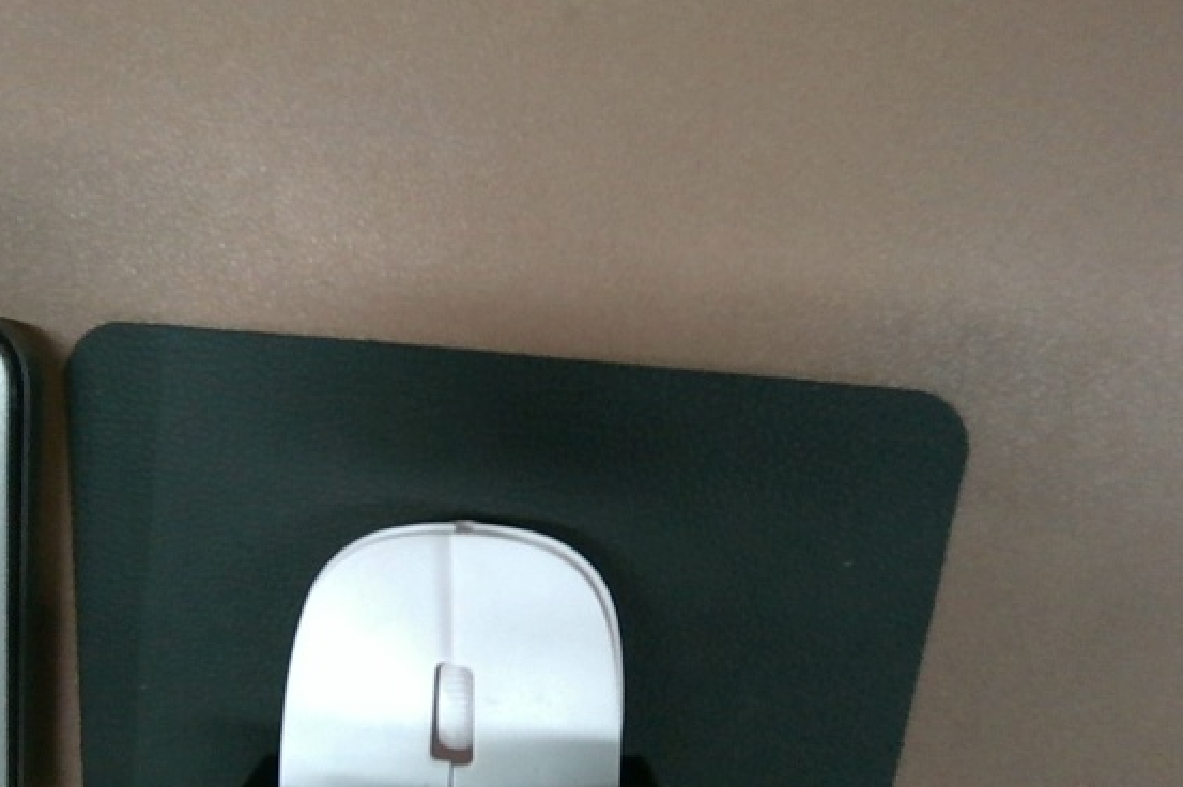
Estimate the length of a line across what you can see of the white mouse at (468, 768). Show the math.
Real size ~ 5.4 cm
Opposite edges: (281, 768), (617, 768)
Size in the image = 617 - 281 = 336 px
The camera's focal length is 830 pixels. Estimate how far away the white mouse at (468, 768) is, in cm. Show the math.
Distance from the camera = focal length * real size / size in the image = 830 * 5.4 / 336 = 13.3 cm
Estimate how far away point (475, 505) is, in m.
0.150
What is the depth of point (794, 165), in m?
0.138
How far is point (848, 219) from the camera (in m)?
0.140
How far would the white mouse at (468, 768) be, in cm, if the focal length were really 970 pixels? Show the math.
Distance from the camera = focal length * real size / size in the image = 970 * 5.4 / 336 = 15.6 cm
